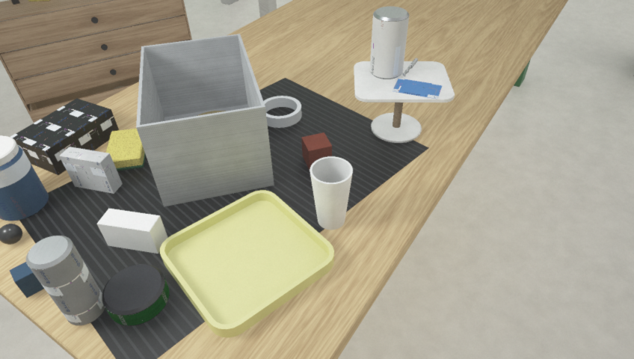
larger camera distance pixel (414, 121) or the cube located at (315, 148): pixel (414, 121)
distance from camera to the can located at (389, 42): 32.4 inches
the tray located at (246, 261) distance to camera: 27.2 inches
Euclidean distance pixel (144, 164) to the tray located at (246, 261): 13.3 inches
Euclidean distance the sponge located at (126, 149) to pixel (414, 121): 23.5 inches
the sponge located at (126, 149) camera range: 34.5 inches
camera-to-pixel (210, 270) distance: 26.7 inches
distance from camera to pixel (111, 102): 41.8 inches
